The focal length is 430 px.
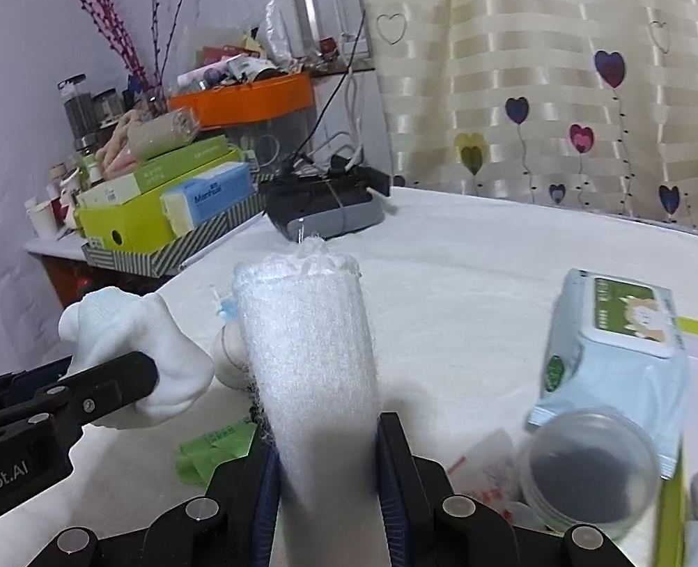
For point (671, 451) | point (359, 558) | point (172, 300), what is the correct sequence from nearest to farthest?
point (359, 558), point (671, 451), point (172, 300)

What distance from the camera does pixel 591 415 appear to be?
0.178 metres

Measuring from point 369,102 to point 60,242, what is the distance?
76.0 centimetres

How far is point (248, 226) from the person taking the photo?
2.171ft

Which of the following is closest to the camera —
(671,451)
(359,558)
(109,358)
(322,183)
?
(359,558)

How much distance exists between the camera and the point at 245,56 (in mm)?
771

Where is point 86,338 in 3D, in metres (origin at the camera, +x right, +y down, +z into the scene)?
(-0.108, 0.021, 0.152)

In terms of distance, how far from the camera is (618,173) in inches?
24.94

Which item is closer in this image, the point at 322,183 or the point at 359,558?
the point at 359,558

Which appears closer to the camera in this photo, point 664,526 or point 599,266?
point 664,526

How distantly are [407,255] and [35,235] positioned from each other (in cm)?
100.8

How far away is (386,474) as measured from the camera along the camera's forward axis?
93 mm

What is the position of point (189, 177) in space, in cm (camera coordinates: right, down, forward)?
(-24.5, -16.9, 62.4)

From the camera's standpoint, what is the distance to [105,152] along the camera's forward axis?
2.957 ft

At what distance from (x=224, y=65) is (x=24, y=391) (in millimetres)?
799

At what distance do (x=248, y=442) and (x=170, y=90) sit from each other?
870 millimetres

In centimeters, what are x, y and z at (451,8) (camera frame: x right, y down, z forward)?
(17.1, -45.2, 58.3)

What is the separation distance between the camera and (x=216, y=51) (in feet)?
2.580

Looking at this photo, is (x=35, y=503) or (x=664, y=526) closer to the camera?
(x=664, y=526)

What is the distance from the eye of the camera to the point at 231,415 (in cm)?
29.5

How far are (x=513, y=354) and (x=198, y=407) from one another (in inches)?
9.69

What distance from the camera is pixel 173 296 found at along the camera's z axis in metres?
0.467

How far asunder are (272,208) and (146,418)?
0.410m
